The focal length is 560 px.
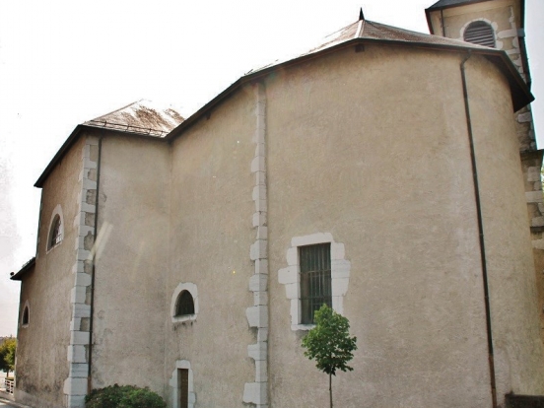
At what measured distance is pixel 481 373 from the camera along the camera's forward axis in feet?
35.4

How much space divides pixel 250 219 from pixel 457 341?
524 cm

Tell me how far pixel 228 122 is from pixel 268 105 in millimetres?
1640

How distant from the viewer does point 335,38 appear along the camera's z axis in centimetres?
1375

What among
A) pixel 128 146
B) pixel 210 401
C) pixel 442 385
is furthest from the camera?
pixel 128 146

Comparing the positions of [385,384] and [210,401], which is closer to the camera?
[385,384]

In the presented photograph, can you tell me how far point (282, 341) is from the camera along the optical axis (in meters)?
12.1

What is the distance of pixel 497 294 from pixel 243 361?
5527mm

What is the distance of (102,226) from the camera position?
16313mm

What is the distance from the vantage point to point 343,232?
11869 mm

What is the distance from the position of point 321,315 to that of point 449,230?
3455 millimetres

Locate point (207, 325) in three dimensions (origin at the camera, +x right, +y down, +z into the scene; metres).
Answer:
(-1.64, 3.09, 14.24)

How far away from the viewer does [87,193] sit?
1629 centimetres

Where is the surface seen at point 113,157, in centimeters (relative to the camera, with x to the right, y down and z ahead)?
(-486, -144, 1707)

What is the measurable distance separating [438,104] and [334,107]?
218 centimetres

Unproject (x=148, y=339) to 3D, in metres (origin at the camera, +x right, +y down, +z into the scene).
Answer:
(-3.55, 3.89, 15.99)

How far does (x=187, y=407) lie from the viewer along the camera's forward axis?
14.6 meters

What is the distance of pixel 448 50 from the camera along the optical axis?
40.9ft

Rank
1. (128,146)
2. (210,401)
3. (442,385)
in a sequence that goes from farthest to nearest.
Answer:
(128,146) > (210,401) > (442,385)

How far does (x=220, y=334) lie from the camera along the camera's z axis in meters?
13.6

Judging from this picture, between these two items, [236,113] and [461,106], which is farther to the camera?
[236,113]

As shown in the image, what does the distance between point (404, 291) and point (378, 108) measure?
3.93 metres
